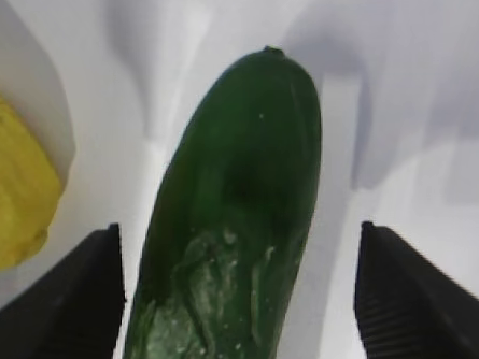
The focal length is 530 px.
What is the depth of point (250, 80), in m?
0.131
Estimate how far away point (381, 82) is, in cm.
14.7
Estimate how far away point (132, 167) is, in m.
0.170
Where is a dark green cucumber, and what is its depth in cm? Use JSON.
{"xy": [233, 212], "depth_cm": 12.7}
